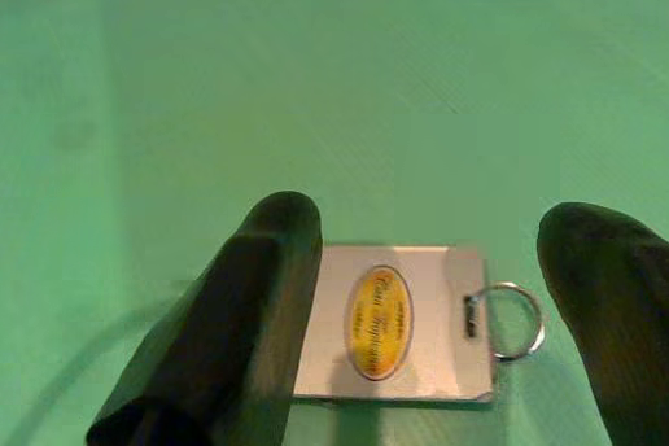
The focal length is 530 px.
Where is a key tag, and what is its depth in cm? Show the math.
Location: (392, 322)
Edges: (418, 399), (421, 246)
Apparent size = √((421 - 418)² + (399 - 246)²) = 153 px
Actual size ≈ 5.2 cm
Distance = focal length · actual size / apparent size = 530 · 5.2 / 153 = 18.0 cm
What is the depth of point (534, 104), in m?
0.23
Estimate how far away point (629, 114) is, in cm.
22.5
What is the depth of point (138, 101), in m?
0.25
